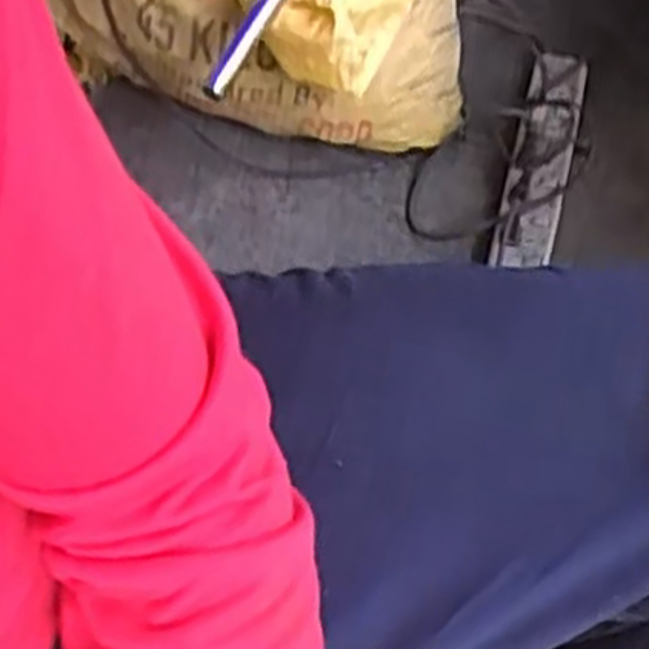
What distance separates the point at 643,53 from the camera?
1.44 metres

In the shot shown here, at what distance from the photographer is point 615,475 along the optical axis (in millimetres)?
417

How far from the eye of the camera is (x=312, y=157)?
1272mm

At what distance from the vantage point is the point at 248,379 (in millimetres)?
360

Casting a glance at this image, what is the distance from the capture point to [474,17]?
1.45 metres

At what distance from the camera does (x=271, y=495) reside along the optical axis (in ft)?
1.16

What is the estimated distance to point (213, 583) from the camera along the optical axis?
335mm

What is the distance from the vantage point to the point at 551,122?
1.24 metres
